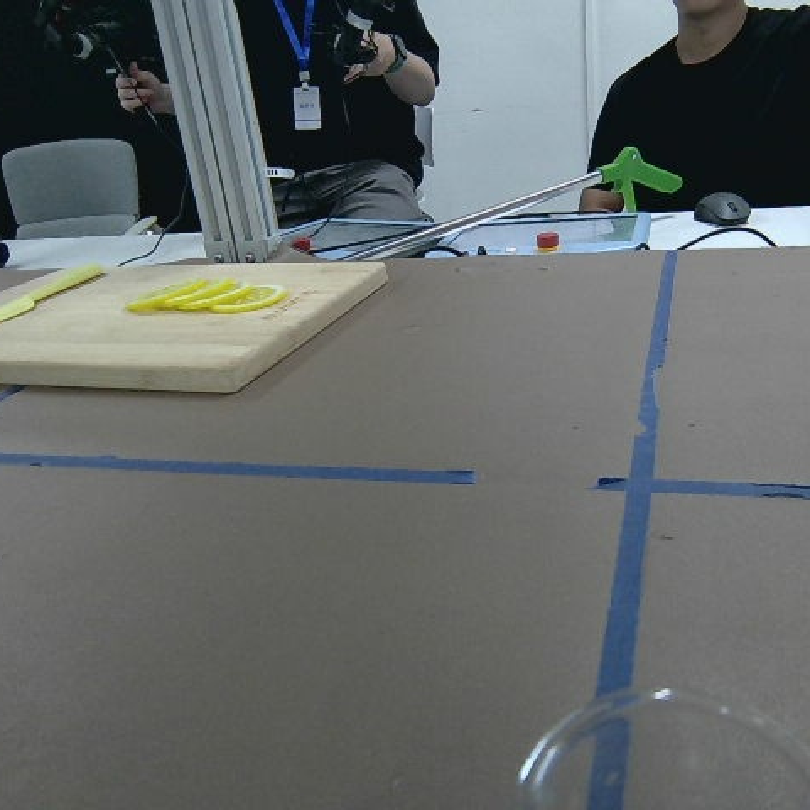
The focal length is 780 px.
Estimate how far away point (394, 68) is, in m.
1.541
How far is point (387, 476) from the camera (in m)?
0.351
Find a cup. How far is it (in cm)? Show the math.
Pixel: (642, 750)
Opposite edges: (532, 749), (805, 749)
Apparent span = 805 - 532 = 273 px
Actual span ≈ 7.1 cm
Depth = focal length × actual span / apparent span = 780 × 7.1 / 273 = 20.3 cm
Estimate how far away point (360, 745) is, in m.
0.215
